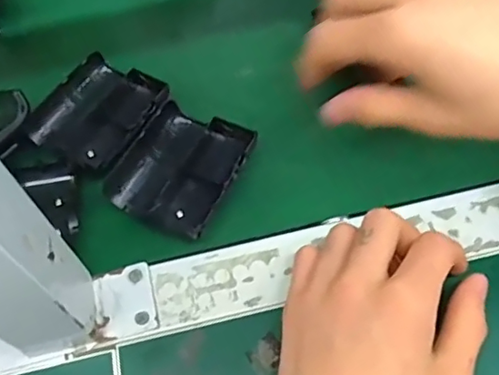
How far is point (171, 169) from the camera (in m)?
0.340
